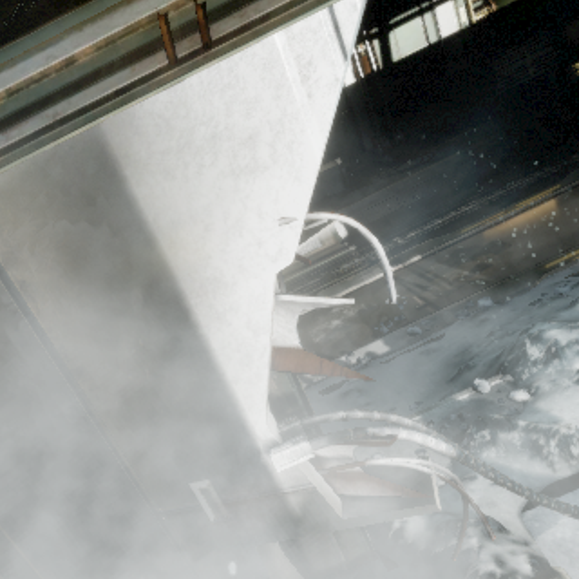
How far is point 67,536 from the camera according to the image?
9.44ft

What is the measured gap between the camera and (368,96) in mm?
10703

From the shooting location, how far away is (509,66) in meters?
11.4

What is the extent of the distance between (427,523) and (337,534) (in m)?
0.51

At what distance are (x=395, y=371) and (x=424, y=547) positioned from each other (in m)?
2.62

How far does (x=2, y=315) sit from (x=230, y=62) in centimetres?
151

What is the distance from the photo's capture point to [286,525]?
8.18 feet

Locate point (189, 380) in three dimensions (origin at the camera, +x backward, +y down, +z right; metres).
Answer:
(-2.20, 0.36, -0.40)

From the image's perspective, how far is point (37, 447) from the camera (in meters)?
2.67

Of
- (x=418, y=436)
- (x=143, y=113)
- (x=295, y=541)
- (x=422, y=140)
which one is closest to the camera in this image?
(x=143, y=113)

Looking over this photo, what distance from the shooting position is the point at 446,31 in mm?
10926

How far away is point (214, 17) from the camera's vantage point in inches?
100.0

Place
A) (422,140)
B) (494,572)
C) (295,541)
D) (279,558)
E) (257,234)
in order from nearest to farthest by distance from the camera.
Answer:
(257,234) → (494,572) → (279,558) → (295,541) → (422,140)

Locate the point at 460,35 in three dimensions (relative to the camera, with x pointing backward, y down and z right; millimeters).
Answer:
(-11010, -4262, 2828)

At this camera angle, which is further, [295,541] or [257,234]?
[295,541]

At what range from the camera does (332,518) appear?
2445 millimetres

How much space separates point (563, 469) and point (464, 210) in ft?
18.8

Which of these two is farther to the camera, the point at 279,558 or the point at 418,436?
the point at 279,558

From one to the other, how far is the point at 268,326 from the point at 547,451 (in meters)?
2.22

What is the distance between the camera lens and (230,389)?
2.20 m

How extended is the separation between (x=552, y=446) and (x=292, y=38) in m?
2.79

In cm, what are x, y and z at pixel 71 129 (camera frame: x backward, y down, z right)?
(-239, -65, -91)

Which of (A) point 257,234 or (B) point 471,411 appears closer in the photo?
(A) point 257,234
